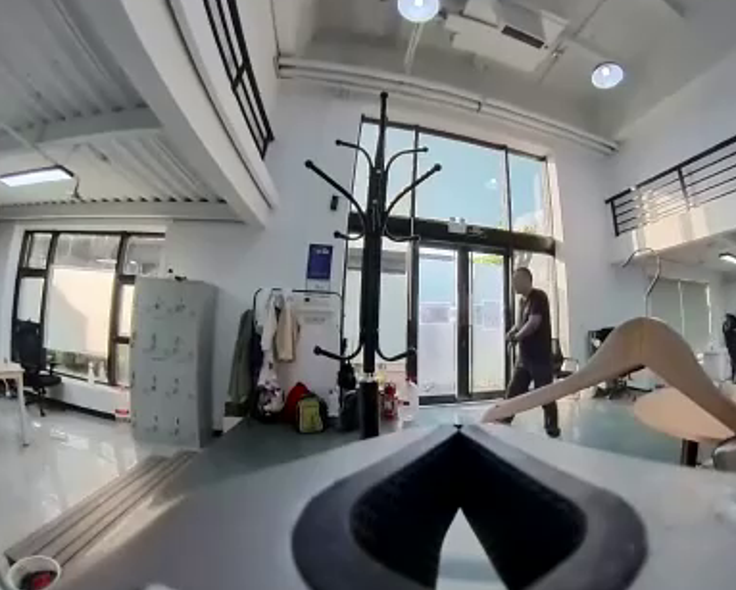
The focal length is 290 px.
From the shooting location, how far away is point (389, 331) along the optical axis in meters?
3.81

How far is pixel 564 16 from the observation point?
8.067 feet

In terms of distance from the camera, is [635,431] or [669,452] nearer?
[669,452]

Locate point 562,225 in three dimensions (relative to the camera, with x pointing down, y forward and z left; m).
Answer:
(-1.114, 3.831, -3.043)

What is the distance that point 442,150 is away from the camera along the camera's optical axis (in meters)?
4.18

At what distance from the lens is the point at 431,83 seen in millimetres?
3553

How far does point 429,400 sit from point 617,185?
192.64 inches

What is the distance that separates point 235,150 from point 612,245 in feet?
18.08

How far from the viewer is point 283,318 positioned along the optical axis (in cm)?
323.7

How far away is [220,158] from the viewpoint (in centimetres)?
216.9

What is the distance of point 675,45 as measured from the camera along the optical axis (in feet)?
6.08

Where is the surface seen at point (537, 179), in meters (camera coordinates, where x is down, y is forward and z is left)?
(-2.047, 4.214, -2.860)

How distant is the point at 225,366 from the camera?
3.37 meters

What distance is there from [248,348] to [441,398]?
2486mm

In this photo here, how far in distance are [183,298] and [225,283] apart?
547mm

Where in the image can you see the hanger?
(662, 360)

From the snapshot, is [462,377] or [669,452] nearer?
[669,452]

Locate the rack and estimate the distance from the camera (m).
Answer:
(373, 287), 0.735 m

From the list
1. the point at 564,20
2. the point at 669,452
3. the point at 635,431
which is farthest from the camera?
the point at 564,20
